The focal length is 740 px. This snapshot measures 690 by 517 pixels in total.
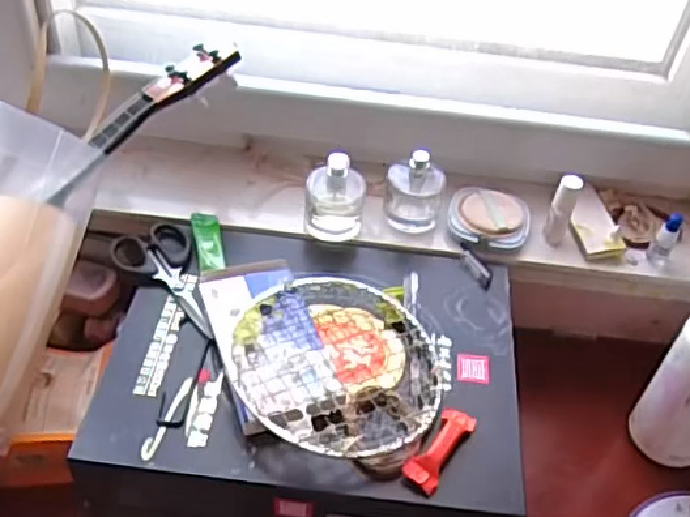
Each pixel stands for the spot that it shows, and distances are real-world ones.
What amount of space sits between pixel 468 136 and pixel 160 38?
0.995 feet

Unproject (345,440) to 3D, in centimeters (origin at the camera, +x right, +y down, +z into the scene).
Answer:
(0.0, 12.3, 49.8)

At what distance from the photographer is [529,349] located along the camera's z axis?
0.787 meters

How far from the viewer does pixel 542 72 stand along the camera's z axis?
66.1 centimetres

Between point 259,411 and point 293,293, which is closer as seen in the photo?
point 259,411

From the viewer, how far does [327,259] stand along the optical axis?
2.229 feet

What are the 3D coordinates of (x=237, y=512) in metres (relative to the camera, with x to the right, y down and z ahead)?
(-0.082, 0.193, 0.560)

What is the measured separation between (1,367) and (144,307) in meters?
0.113

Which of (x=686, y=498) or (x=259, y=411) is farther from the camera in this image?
(x=686, y=498)

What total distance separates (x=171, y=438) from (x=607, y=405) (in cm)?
44.8

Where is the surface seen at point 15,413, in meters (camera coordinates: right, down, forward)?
(-0.244, 0.114, 0.543)

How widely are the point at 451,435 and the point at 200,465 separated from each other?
0.175 m

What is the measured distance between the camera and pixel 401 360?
0.569 metres

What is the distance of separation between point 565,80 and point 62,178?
0.442 metres

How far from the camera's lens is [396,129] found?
724mm

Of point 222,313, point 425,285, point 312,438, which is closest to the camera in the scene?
point 312,438

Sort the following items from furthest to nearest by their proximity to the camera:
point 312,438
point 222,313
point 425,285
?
point 425,285 → point 222,313 → point 312,438

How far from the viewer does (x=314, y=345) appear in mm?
551

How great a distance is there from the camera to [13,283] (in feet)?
1.764

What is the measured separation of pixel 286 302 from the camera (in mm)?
579

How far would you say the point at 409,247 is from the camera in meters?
0.713

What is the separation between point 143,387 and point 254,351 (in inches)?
3.38
